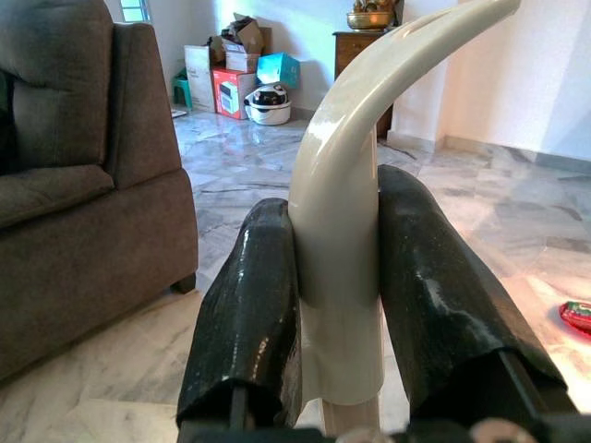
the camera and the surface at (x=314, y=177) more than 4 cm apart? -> Yes.
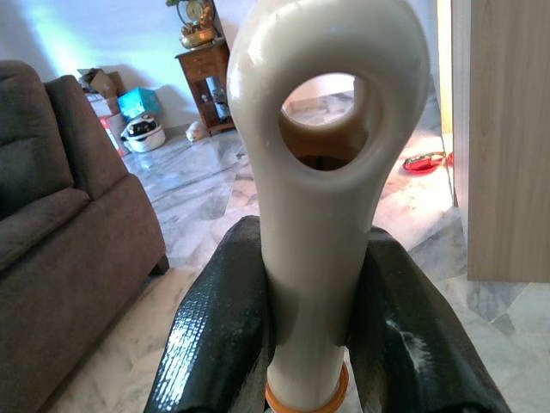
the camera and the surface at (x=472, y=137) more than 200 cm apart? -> No.
